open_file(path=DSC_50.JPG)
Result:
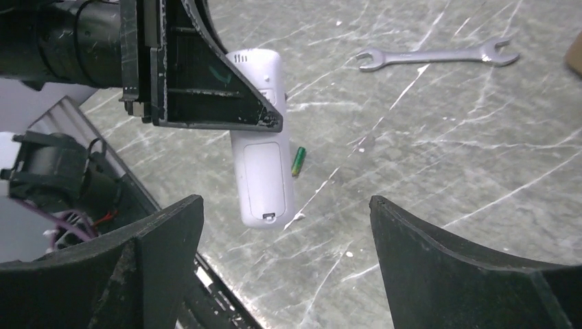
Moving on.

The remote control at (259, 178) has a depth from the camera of 227 millimeters.
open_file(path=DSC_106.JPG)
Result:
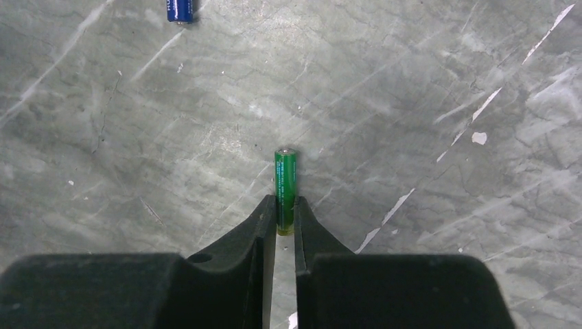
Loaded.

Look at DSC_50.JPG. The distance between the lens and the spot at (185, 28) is 189 millimeters.
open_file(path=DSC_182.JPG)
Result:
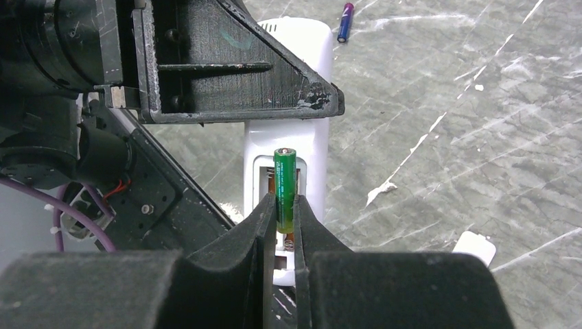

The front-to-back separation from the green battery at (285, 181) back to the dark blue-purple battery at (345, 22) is 181 millimeters.
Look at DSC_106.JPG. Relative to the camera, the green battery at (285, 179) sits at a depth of 141 millimeters.
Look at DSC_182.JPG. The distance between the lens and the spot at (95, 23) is 143 millimeters.
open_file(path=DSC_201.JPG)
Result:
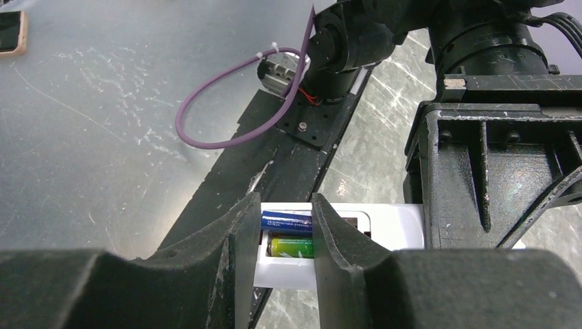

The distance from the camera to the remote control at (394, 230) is 141 millimeters.
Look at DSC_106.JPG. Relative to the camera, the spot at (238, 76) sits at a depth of 136 millimeters.
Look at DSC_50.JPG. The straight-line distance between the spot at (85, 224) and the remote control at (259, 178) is 365 millimeters.
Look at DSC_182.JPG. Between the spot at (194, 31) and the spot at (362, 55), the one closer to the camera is the spot at (194, 31).
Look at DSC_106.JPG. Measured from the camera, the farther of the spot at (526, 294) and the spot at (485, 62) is the spot at (526, 294).
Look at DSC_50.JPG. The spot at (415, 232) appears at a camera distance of 91 millimeters.
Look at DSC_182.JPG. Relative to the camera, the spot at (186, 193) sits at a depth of 331 millimeters.
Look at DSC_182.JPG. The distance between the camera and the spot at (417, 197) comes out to 268 millimeters.
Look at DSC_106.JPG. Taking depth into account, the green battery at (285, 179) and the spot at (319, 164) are 19 millimeters apart.
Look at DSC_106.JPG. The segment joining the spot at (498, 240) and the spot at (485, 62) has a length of 91 millimeters.
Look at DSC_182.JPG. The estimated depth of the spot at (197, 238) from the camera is 314 millimeters.
